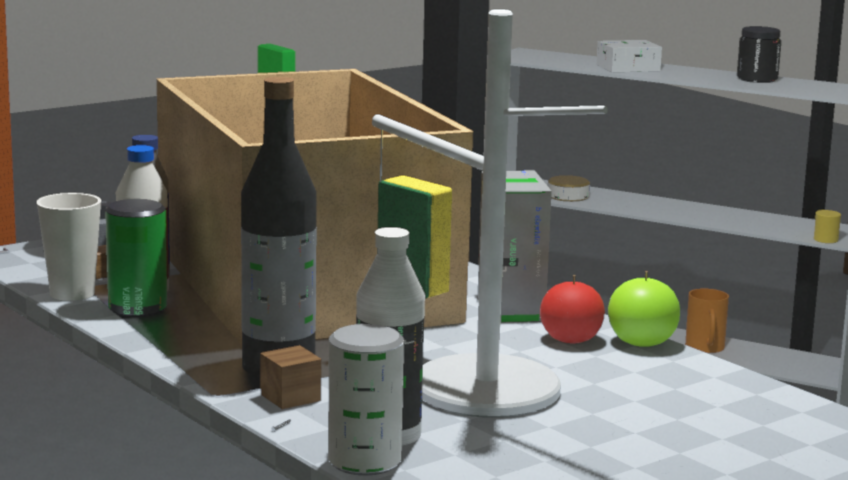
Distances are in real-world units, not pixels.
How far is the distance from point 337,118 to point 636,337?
22.06 inches

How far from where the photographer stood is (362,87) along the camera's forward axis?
83.40 inches

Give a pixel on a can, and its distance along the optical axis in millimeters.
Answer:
[136,257], 1855 millimeters

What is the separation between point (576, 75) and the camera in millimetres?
7664

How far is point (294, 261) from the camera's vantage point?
66.08 inches

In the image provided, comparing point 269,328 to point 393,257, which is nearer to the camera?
point 393,257

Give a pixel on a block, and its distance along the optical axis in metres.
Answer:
(291,377), 1.630 metres

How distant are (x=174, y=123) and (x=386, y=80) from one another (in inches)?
215.14

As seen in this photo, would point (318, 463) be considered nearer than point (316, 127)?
Yes

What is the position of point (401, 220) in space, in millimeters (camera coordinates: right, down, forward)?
(-23, -20, 1732)

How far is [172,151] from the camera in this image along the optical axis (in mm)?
2023

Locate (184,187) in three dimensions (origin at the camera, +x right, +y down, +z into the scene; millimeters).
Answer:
(-283, -62, 1982)

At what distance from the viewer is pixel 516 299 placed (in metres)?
1.892

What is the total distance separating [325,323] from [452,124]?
261 mm

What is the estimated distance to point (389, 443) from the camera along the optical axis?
1.486m

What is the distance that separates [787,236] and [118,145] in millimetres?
3476

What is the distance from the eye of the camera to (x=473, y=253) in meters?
3.234

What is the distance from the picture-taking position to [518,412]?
1.628 meters

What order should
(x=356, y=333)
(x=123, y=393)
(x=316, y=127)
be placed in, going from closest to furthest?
(x=356, y=333) → (x=316, y=127) → (x=123, y=393)
